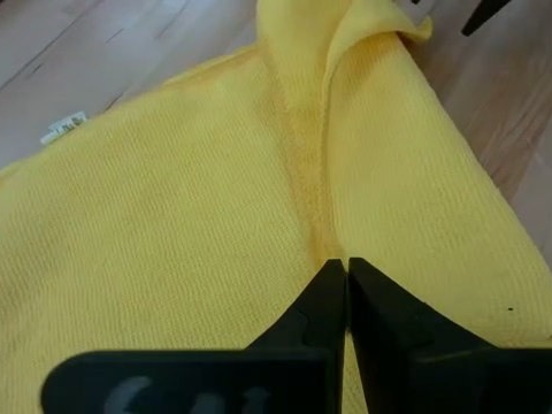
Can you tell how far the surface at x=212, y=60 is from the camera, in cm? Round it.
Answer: About 22 centimeters.
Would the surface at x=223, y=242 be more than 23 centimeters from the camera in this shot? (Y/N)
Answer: N.
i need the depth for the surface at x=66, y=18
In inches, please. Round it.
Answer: About 11 inches.
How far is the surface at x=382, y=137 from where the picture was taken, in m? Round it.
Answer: About 0.15 meters.
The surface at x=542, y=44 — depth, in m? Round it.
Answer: About 0.17 meters.
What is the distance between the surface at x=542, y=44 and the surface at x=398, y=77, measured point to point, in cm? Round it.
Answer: About 8 centimeters.
